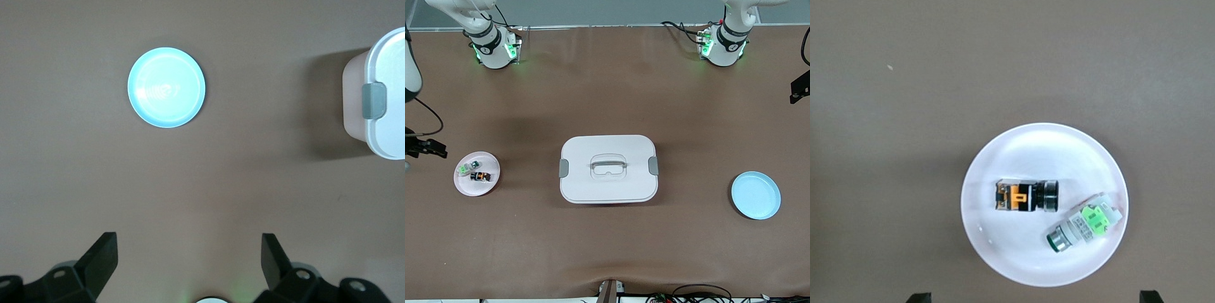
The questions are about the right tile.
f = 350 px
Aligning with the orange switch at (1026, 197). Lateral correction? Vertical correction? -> left 2.1 centimeters, up 0.8 centimeters
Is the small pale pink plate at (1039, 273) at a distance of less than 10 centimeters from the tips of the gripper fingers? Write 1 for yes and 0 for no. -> 0
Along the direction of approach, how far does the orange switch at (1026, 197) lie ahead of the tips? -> 20.4 centimeters
